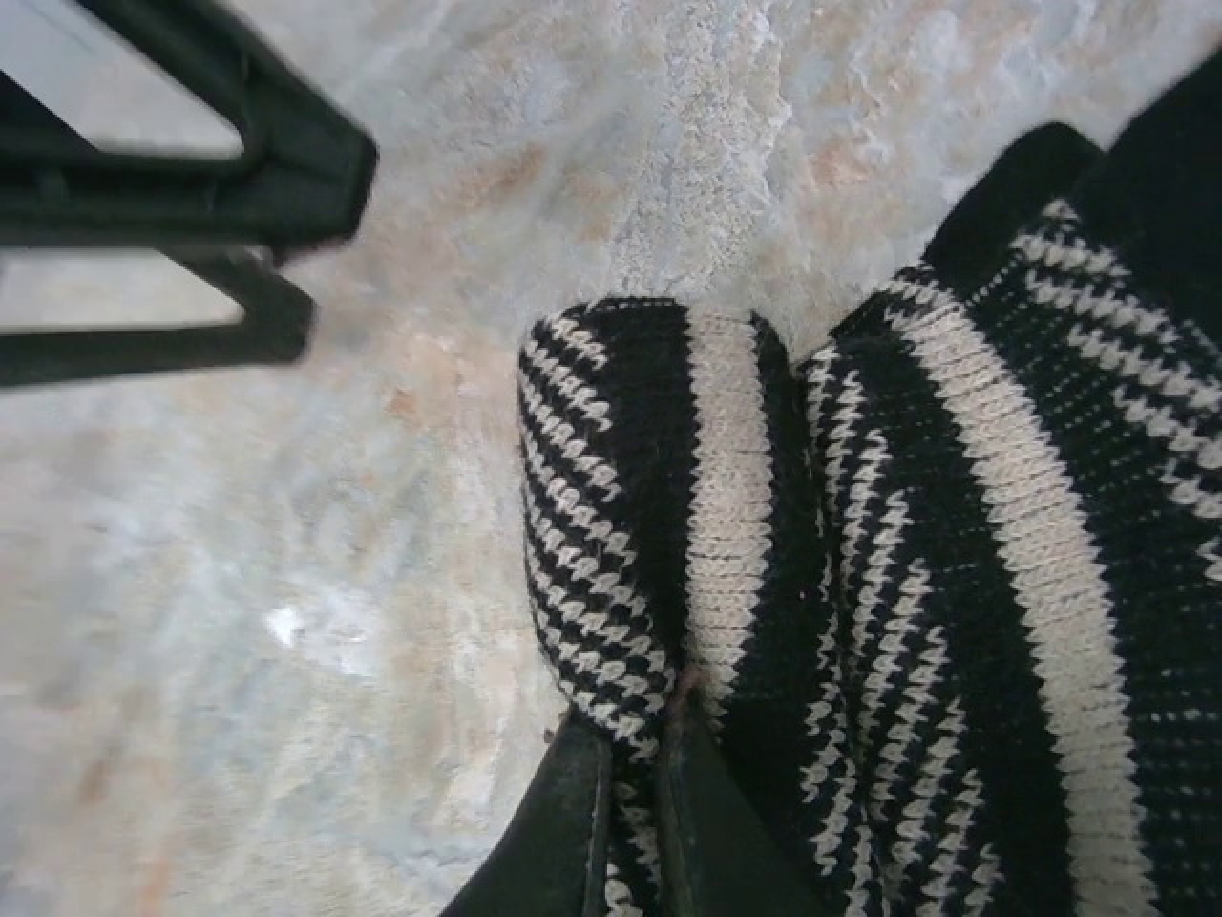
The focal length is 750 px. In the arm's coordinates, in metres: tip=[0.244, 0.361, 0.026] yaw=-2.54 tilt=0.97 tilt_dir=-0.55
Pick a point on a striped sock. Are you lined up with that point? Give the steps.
Striped sock: at (688, 497)
Where the gripper would land if lowered straight down: (701, 738)
Error right in the picture ≈ 0.017 m
Error up in the picture ≈ 0.023 m
Picture right, in the arm's axes = (cos(yaw), sin(yaw)) = (cos(-2.54), sin(-2.54)) = (-0.824, -0.566)
Picture up, in the arm's axes = (-sin(yaw), cos(yaw)) = (0.566, -0.824)
Move = error right * picture right + error up * picture up = 0.017 * (-0.824, -0.566) + 0.023 * (0.566, -0.824) = (-0.001, -0.029) m
New position = tip + move = (0.244, 0.361) + (-0.001, -0.029) = (0.243, 0.332) m
Distance to move = sqrt((-0.001)^2 + (-0.029)^2) = 0.029 m
Lined up (within 0.02 m)? 0.029 >= 0.02, so no
